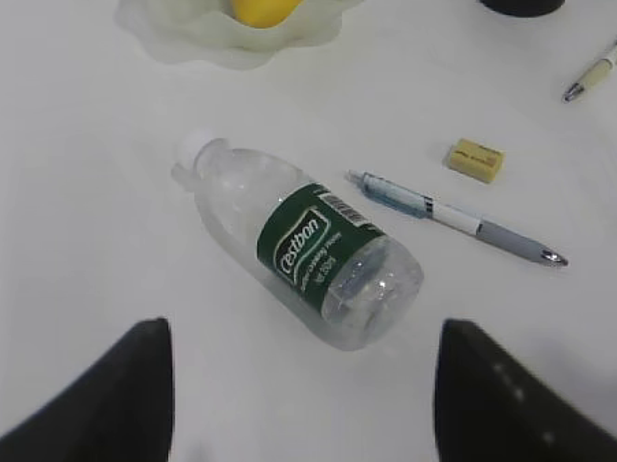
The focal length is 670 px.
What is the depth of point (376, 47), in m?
0.555
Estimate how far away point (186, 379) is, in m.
0.369
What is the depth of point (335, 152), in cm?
47.8
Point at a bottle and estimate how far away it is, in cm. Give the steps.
Position in the image: (352, 274)
Opposite edges: (260, 260), (329, 191)
Apparent span = sqrt((329 - 260)^2 + (260 - 191)^2) = 98 px
Actual span: about 5.6 cm
Distance = focal length * actual span / apparent span = 670 * 5.6 / 98 = 38.3 cm
